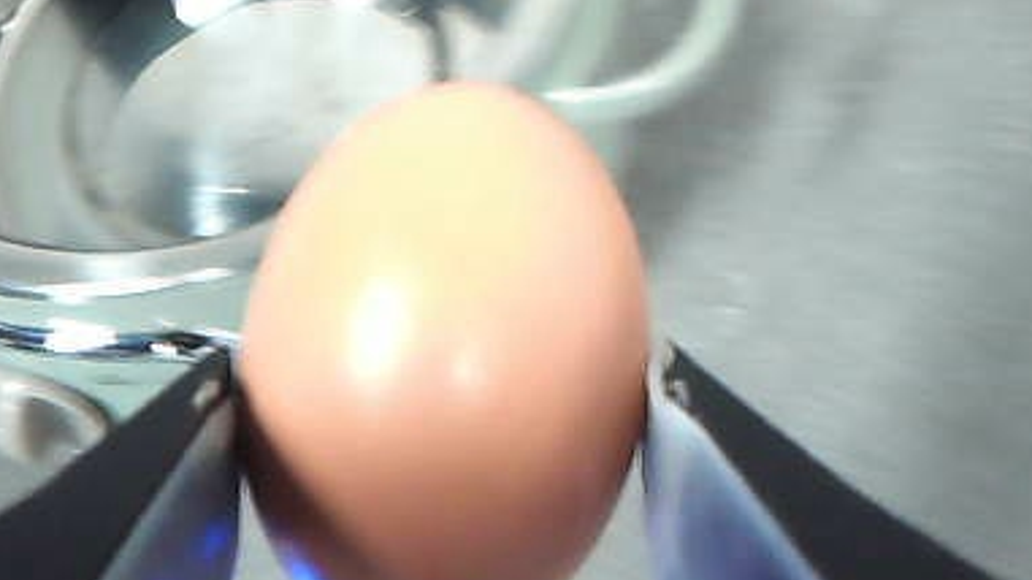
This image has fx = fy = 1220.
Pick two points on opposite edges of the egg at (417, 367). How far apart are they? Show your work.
Actual size ≈ 3.9 cm
Edge pixels: (239, 367), (643, 367)
Size in pixels = 643 − 239 = 404 px
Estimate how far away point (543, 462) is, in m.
0.11
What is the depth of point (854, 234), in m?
0.40
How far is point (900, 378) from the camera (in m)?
0.38
